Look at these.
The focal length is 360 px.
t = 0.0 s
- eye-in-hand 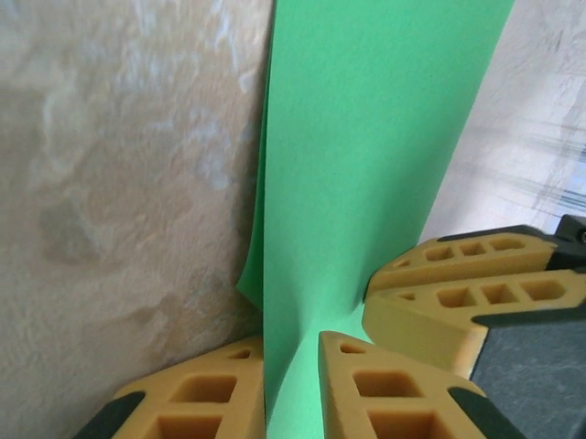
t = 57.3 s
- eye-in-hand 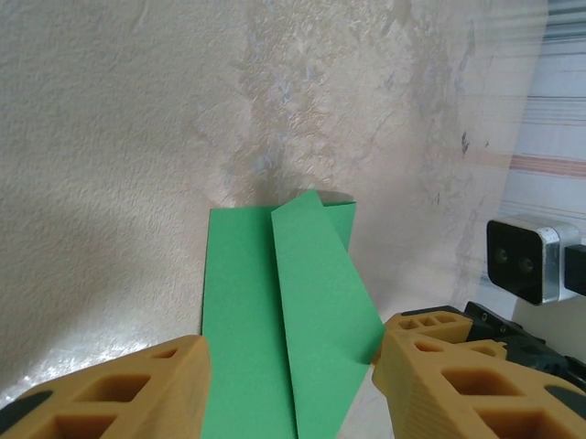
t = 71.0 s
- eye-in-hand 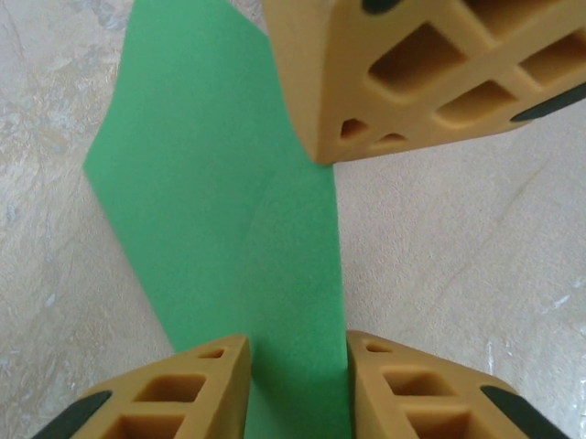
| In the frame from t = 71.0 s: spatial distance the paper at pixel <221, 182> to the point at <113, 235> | 3 inches |
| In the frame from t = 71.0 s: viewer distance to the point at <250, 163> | 4 inches |
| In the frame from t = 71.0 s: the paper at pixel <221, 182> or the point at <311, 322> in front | the point at <311, 322> |
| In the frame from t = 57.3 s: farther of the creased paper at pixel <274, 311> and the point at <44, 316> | the creased paper at pixel <274, 311> |
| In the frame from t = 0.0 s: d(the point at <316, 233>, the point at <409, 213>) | 2 inches |
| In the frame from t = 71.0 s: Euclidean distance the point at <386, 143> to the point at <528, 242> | 4 inches |
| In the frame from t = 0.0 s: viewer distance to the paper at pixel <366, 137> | 4 inches |
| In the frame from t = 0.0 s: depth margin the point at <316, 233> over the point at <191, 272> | 1 inch |
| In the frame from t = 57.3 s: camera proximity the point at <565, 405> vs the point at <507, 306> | the point at <565, 405> |
